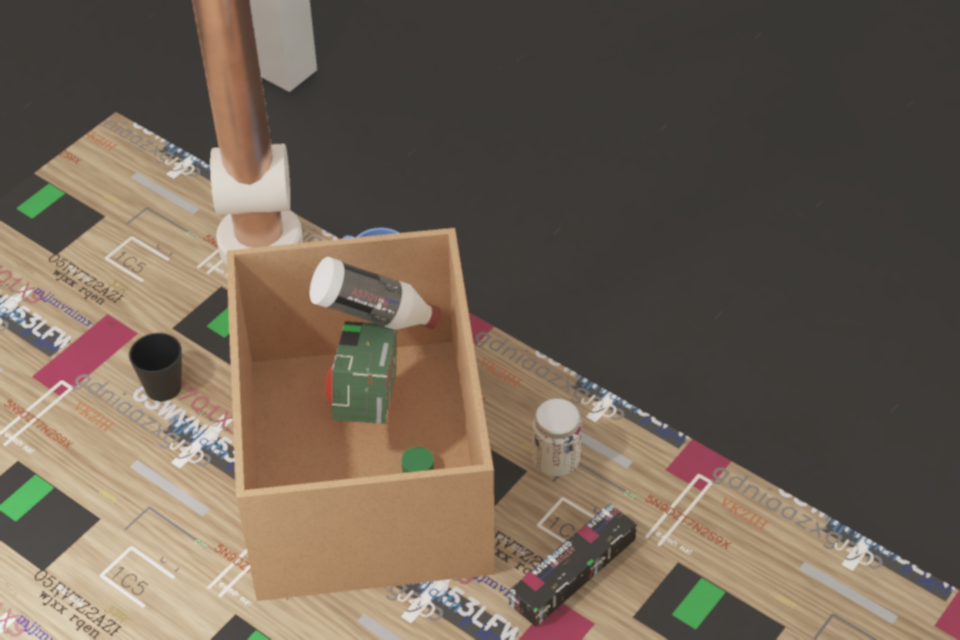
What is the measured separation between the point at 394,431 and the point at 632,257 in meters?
1.35

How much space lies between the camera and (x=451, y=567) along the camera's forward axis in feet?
7.26

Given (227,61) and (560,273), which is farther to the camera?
(560,273)

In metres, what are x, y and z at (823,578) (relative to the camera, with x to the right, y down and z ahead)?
(0.431, 0.325, 2.227)

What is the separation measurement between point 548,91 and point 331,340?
165.2 cm

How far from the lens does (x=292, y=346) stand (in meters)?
2.46

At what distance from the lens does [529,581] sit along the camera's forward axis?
218.7cm

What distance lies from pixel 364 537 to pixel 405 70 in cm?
206.5

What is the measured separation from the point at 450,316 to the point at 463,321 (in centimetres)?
22.6

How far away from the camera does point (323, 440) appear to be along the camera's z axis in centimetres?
237.9

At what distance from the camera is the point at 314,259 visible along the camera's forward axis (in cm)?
233.5

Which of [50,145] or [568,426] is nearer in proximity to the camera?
[568,426]

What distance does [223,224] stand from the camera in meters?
2.61

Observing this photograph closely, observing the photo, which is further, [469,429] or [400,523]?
[469,429]

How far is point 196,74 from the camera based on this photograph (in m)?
4.03

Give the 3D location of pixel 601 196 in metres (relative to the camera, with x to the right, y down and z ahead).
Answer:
(0.257, -0.261, 3.753)

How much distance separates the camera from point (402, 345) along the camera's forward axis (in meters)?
2.48
